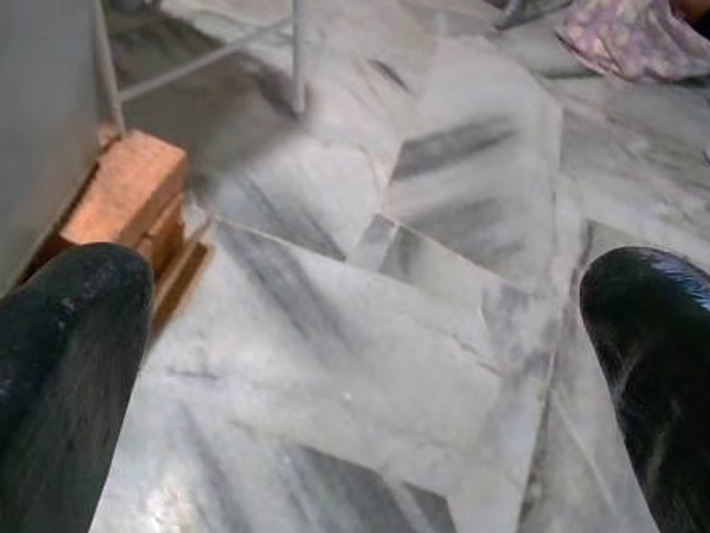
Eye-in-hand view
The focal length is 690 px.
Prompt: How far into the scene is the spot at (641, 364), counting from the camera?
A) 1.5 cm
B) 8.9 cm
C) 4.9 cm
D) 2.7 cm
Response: B) 8.9 cm

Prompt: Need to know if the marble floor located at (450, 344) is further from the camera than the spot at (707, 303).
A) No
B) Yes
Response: B) Yes

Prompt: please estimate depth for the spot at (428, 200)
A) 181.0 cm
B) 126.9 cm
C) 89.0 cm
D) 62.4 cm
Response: B) 126.9 cm

